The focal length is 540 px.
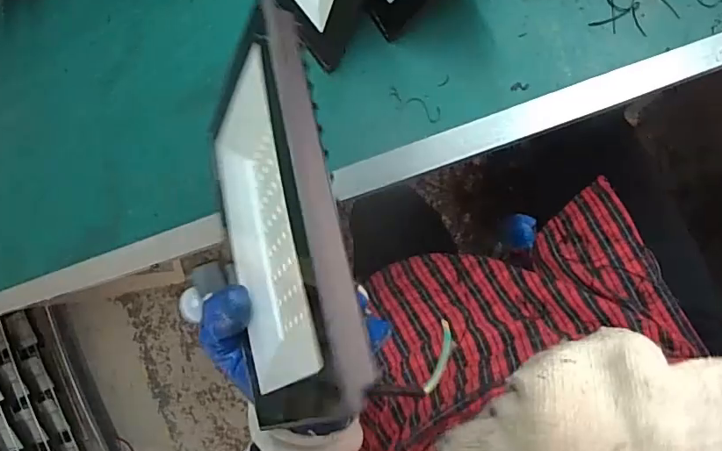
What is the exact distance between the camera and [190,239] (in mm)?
377

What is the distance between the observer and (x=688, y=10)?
28.4 cm

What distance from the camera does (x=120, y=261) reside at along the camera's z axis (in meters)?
0.392

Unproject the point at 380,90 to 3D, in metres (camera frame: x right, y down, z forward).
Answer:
(0.012, -0.087, 0.342)

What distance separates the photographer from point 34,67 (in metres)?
0.430

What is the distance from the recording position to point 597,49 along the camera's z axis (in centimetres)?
30.1

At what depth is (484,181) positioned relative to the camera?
3.553ft

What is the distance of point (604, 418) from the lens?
0.177m

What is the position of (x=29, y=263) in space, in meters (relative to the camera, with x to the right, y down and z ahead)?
(-0.302, 0.043, 0.427)

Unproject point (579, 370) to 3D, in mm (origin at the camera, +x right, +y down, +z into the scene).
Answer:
(87, 60, 200)

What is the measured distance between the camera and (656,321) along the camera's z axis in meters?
0.384

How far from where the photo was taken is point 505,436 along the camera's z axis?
18.4 centimetres

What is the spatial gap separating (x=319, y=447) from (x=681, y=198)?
3.141ft
